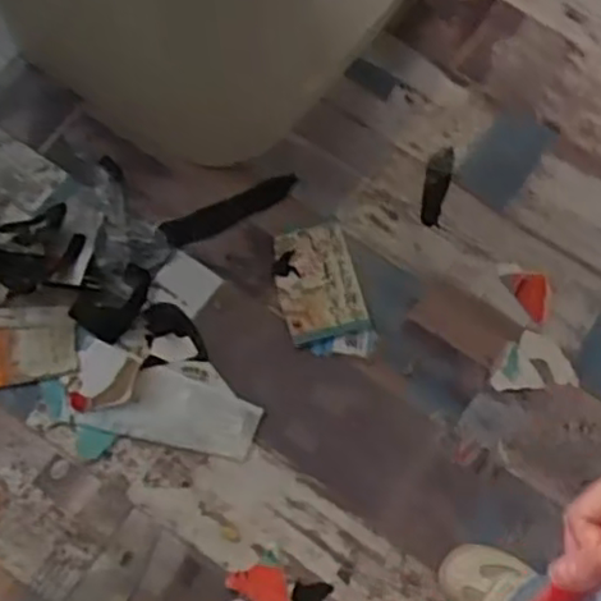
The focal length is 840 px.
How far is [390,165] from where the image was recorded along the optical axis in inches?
51.99

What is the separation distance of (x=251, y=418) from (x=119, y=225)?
0.345 meters

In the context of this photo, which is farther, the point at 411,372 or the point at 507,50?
the point at 507,50

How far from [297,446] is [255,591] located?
0.202 meters

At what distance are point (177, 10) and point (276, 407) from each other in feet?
1.811

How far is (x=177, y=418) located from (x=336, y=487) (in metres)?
0.245

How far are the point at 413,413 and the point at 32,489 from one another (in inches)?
21.35

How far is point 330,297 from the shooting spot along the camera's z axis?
1.243 m

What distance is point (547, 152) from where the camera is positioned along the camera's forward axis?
1.334 meters

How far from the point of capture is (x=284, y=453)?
118.8 cm

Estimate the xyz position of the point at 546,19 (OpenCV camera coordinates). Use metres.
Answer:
(0.416, -0.475, 1.425)

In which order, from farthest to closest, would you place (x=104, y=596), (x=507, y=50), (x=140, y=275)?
1. (x=507, y=50)
2. (x=140, y=275)
3. (x=104, y=596)

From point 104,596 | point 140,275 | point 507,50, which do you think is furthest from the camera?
point 507,50

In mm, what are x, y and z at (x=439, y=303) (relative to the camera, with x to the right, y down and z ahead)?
(207, 5, 1255)

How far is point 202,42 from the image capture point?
1.019 meters

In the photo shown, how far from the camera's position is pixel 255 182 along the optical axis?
1282 millimetres

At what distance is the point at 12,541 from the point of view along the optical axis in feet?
3.678

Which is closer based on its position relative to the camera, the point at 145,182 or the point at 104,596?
the point at 104,596

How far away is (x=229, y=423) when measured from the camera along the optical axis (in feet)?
3.894

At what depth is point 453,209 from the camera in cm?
129.3

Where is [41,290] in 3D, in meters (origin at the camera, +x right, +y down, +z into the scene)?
(-0.365, -0.013, 1.179)

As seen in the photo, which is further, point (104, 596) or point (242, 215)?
point (242, 215)

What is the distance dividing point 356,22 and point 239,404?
66.0 centimetres
